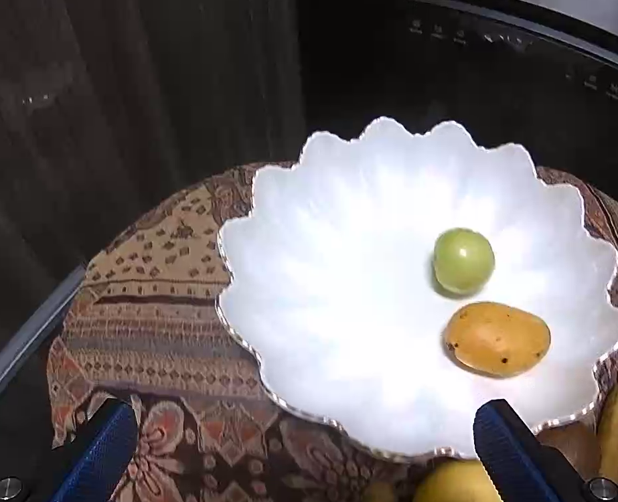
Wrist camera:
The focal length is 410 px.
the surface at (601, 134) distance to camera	15.2 in
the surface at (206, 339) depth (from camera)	11.7 in
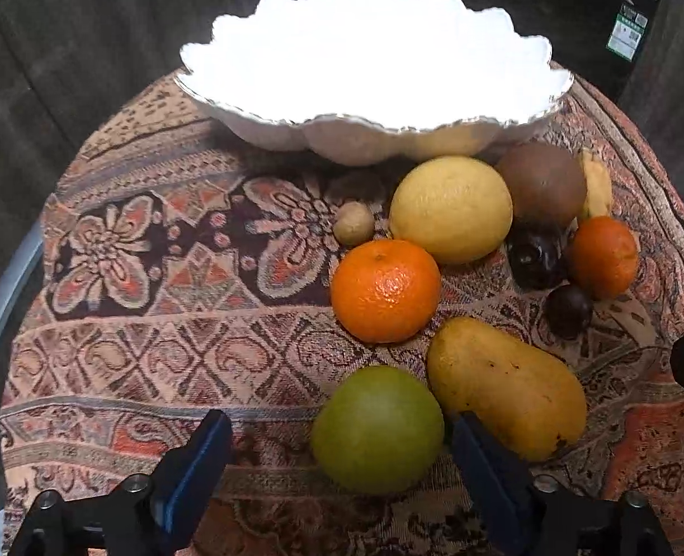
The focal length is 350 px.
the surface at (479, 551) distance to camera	4.0 in
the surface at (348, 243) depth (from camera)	7.0 in
